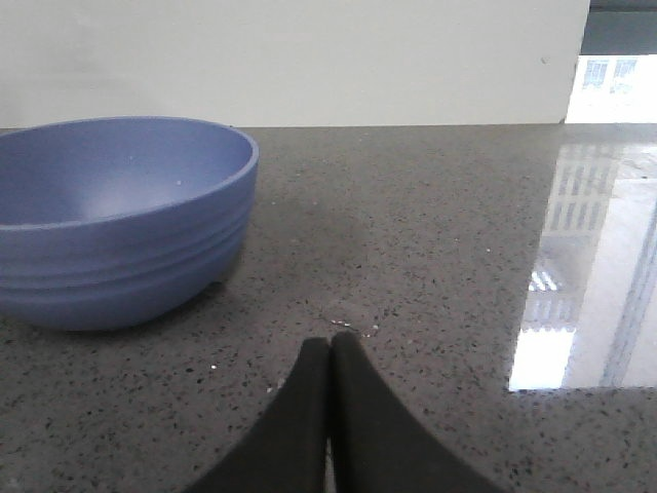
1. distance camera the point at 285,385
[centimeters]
9.0 cm
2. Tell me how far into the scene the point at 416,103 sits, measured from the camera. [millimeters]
560 mm
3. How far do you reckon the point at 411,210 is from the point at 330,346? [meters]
0.265 m
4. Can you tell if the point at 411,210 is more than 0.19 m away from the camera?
yes
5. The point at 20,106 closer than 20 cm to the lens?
no
